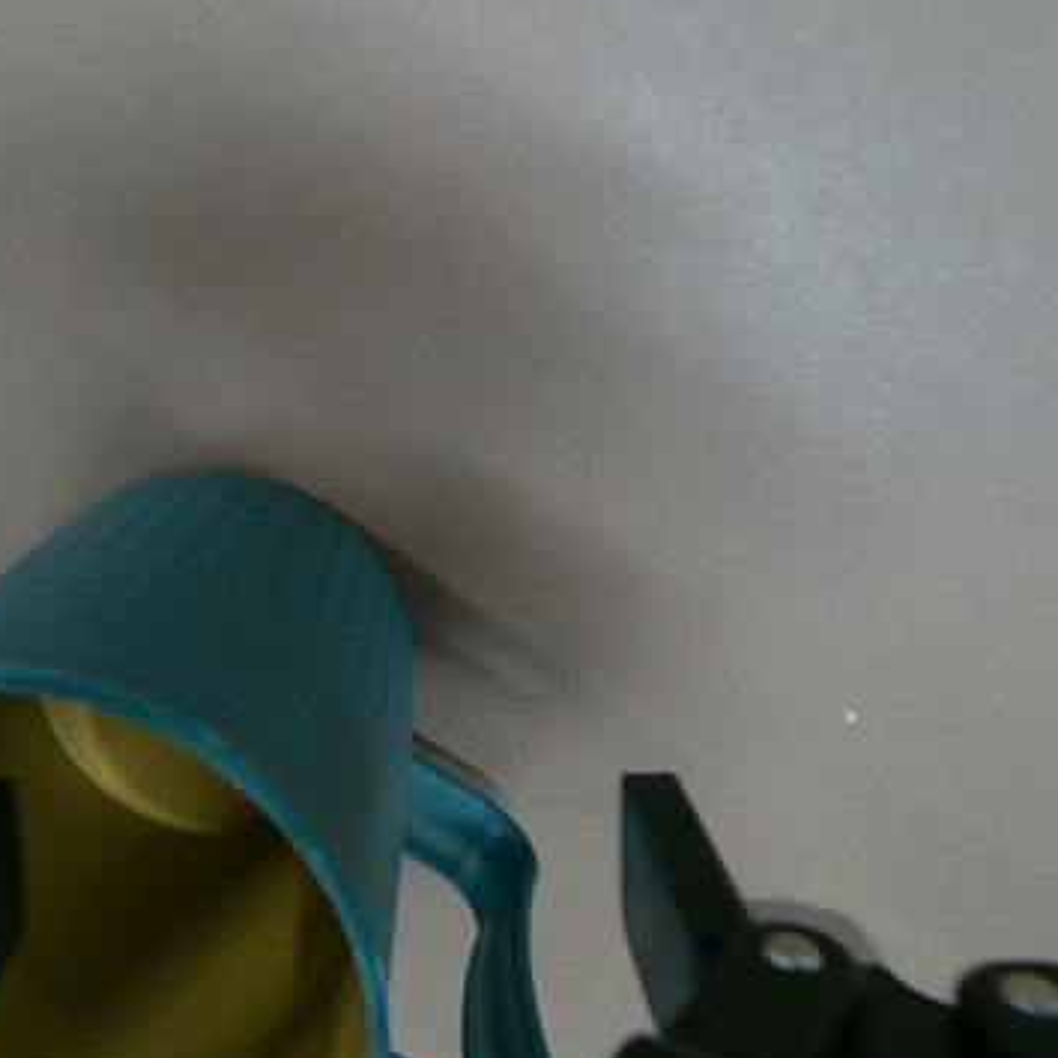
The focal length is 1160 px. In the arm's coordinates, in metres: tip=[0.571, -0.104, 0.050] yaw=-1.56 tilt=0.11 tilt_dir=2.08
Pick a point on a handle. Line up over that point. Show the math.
Handle: at (464, 838)
Where the gripper would land: (364, 655)
Offset right in the picture ≈ 0.019 m
Offset up in the picture ≈ -0.033 m
Picture right, in the arm's axes = (cos(yaw), sin(yaw)) = (cos(-1.56), sin(-1.56)) = (0.011, -1.000)
Picture up, in the arm's axes = (-sin(yaw), cos(yaw)) = (1.000, 0.011)
Move = offset right × picture right + offset up × picture up = 0.019 × (0.011, -1.000) + (-0.033) × (1.000, 0.011) = (-0.033, -0.019) m
New position = tip + move = (0.571, -0.104) + (-0.033, -0.019) = (0.538, -0.123) m
Length of the move = √((-0.033)² + (-0.019)²) = 0.038 m
Lined up already (within 0.02 m)? 0.038 ≥ 0.02, so no
